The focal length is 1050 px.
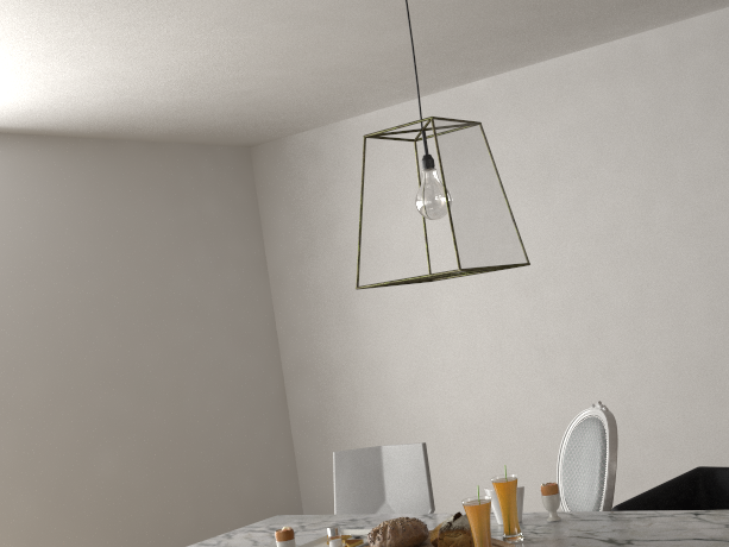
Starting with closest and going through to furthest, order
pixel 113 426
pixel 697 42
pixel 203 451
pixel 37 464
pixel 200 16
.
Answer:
pixel 200 16 < pixel 697 42 < pixel 37 464 < pixel 113 426 < pixel 203 451

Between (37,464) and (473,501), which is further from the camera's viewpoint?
(37,464)

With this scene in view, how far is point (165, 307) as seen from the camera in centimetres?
601

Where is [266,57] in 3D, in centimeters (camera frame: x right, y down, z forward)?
(-41, -93, 462)

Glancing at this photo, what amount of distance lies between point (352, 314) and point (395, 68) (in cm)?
170

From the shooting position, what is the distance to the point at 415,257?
234 inches

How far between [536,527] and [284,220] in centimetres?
405

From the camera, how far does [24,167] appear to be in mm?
5470

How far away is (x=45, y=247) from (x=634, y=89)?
3038mm

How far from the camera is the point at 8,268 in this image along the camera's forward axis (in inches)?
209

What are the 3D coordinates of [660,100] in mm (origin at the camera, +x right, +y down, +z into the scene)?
(1413, -828, 4964)

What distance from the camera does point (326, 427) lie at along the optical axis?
644 cm

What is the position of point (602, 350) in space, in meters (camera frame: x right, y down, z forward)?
(1.20, 0.39, 5.23)

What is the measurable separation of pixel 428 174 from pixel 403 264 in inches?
136

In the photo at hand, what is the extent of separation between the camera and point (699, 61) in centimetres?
483

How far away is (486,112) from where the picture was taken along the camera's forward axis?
5.59 meters

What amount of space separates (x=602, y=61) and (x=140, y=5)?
240cm

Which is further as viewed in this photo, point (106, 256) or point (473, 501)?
point (106, 256)

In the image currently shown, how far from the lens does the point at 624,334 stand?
5.14m

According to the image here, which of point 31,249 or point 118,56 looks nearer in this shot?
point 118,56

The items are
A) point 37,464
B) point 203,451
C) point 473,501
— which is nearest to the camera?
point 473,501

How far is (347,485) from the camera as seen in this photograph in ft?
12.4

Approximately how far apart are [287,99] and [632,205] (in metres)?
1.83
